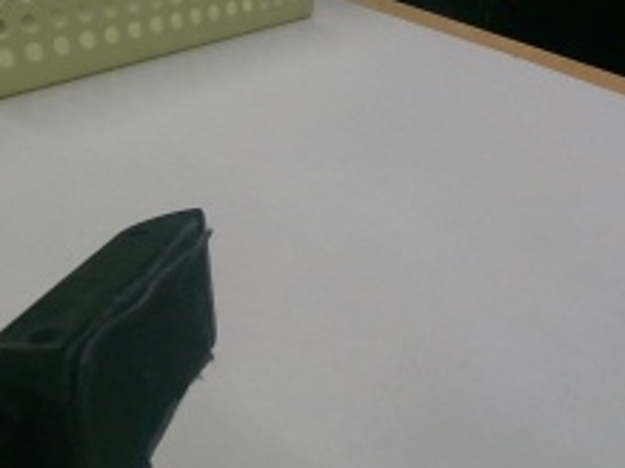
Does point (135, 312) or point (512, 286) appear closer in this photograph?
point (135, 312)

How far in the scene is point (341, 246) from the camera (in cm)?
26.1

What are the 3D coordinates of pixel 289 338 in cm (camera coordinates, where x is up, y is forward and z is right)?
(-3.5, 21.9, -0.7)

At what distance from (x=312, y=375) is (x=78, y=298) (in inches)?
5.51

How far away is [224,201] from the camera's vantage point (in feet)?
0.93

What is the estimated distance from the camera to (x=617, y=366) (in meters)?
0.21

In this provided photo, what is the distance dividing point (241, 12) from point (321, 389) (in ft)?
1.02

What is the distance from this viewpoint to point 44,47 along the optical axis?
0.35 meters

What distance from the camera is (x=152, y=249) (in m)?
0.09

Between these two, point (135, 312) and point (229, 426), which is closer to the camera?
point (135, 312)

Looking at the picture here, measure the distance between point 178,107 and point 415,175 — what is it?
138 millimetres

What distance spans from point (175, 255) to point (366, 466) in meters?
0.12

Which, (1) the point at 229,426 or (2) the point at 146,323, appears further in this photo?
(1) the point at 229,426

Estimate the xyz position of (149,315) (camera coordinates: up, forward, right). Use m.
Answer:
(-0.009, 0.078, -0.019)

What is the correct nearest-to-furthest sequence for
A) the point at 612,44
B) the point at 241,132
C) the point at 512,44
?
the point at 241,132 → the point at 512,44 → the point at 612,44

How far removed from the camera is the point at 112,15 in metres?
0.37

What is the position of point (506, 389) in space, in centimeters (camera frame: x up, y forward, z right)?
(-5.2, 20.3, 6.5)

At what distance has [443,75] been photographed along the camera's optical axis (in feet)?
1.37

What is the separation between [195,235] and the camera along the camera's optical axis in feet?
0.30

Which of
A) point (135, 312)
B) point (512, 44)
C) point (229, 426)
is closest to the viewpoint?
point (135, 312)

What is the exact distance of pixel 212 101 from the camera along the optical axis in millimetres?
363

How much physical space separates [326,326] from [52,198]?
134 mm

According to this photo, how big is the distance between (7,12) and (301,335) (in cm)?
22.9
